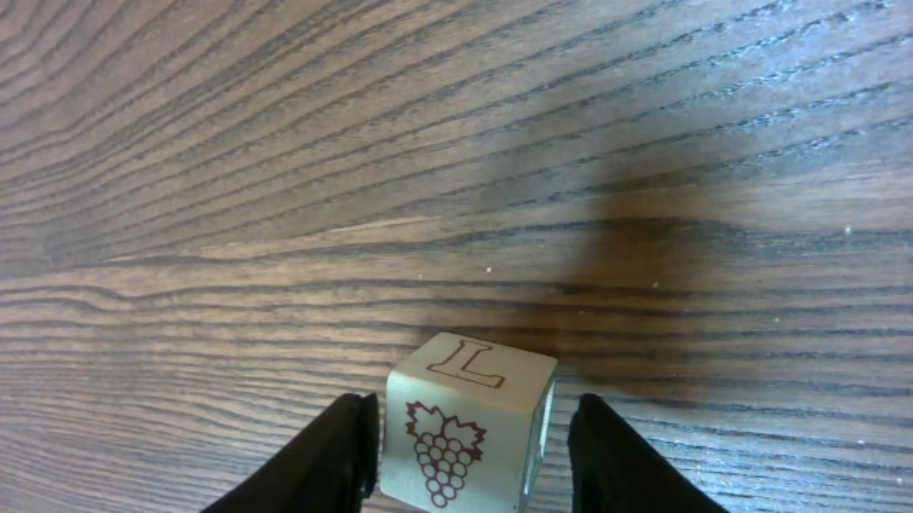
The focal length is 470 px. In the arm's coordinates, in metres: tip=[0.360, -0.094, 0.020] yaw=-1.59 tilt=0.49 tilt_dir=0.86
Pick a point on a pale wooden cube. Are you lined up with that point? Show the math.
Pale wooden cube: pixel (471, 386)
Going straight down, the gripper lands at: (453, 422)
Error right in the image ≈ 0.004 m
Error up in the image ≈ 0.008 m
Image right, in the arm's axes = (cos(yaw), sin(yaw)) = (cos(-1.59), sin(-1.59)) = (-0.019, -1.000)
Image up, in the arm's axes = (-sin(yaw), cos(yaw)) = (1.000, -0.019)
Move = error right · image right + error up · image up = 0.004 · (-0.019, -1.000) + 0.008 · (1.000, -0.019) = (0.008, -0.004) m
Target = tip + move = (0.360, -0.094) + (0.008, -0.004) = (0.368, -0.098) m
Distance to move = √(0.008² + (-0.004)²) = 0.009 m
Lined up (within 0.02 m)? 0.009 < 0.02, so yes
